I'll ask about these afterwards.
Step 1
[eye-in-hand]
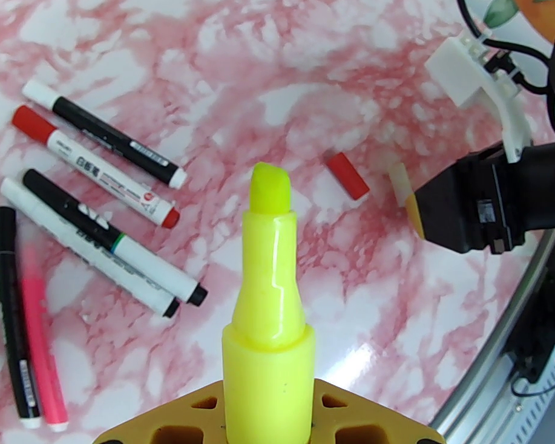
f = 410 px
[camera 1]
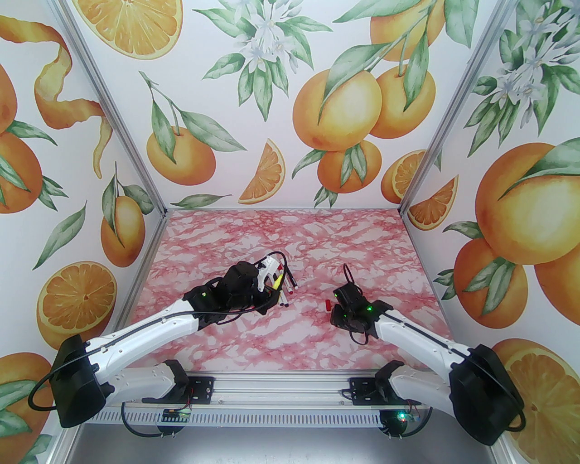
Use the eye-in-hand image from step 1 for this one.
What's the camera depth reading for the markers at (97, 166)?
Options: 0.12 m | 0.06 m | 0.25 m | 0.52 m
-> 0.25 m
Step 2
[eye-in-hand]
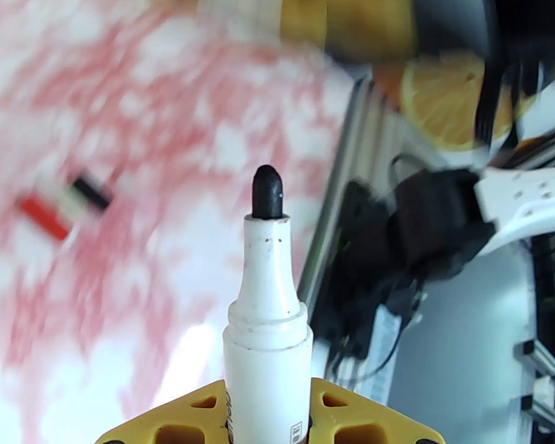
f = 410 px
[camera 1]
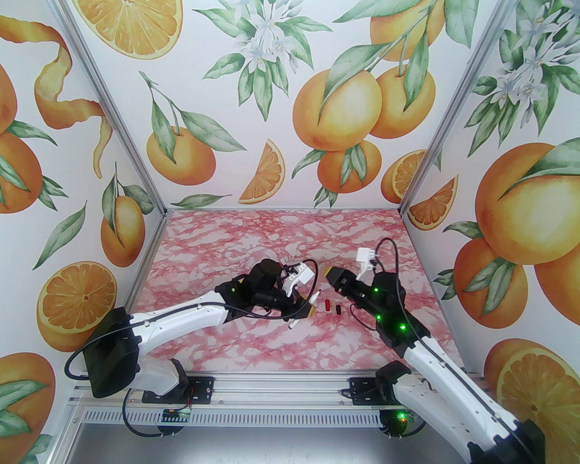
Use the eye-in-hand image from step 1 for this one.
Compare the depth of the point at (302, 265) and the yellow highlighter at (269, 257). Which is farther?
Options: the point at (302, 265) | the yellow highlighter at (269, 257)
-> the point at (302, 265)
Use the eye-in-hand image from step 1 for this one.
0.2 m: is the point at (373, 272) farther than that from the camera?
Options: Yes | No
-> Yes
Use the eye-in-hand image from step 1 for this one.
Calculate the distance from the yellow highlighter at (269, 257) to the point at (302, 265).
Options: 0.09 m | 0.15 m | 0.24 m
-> 0.24 m
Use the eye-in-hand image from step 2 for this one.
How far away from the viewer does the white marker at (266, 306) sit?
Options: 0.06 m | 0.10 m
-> 0.06 m
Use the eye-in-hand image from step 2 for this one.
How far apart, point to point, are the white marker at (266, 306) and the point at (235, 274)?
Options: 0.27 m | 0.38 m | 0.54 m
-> 0.27 m
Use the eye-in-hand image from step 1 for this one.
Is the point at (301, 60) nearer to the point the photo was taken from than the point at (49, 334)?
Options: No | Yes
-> No
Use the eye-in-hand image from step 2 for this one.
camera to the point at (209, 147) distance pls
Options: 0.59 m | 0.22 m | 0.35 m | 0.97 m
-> 0.35 m
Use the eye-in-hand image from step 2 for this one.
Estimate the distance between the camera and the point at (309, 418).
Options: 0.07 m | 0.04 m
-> 0.07 m
